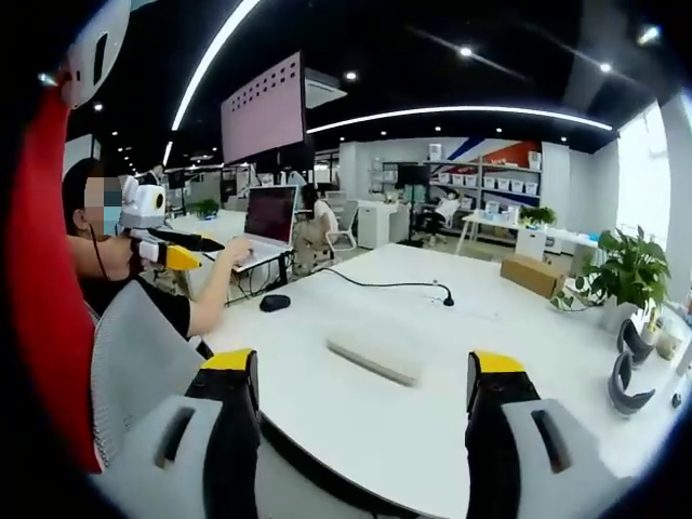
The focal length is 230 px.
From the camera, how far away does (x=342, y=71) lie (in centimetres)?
270.0

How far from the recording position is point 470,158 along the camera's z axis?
5225mm

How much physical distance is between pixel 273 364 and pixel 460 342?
450mm

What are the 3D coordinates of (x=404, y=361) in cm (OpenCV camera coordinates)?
(10.2, 24.1, 45.3)

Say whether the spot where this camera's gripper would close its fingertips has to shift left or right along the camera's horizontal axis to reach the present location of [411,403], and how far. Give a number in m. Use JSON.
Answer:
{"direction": "right", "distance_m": 0.084}

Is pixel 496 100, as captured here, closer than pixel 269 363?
No

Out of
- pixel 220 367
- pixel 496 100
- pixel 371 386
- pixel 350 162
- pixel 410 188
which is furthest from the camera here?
pixel 350 162

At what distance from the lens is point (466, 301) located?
0.71 meters

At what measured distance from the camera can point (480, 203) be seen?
205.21 inches

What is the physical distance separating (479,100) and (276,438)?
192.71 inches

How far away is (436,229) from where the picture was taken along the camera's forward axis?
4.88 meters

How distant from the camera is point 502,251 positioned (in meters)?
3.91

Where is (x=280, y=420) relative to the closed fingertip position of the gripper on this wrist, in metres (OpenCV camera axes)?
(-0.143, 0.230, 0.165)

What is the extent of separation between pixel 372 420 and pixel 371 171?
21.908 feet

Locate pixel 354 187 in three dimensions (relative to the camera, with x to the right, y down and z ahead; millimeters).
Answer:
(-123, -1818, 6309)

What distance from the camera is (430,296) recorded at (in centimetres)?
75.5

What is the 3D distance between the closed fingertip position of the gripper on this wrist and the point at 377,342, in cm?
43.2

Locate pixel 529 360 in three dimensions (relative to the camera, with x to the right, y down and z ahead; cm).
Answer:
(41.8, 26.7, 39.5)

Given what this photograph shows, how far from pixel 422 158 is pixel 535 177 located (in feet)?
10.52

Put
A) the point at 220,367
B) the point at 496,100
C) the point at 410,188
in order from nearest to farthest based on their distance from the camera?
1. the point at 220,367
2. the point at 496,100
3. the point at 410,188

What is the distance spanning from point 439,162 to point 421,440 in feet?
20.92

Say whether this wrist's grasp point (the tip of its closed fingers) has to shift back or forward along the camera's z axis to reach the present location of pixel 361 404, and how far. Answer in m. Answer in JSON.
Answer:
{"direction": "forward", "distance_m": 0.214}

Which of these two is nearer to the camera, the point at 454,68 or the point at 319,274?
the point at 319,274

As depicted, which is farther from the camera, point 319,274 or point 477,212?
point 477,212

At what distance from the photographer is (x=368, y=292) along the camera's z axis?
31.01 inches

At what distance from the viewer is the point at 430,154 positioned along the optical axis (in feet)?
18.78

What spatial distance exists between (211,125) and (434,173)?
18.430ft
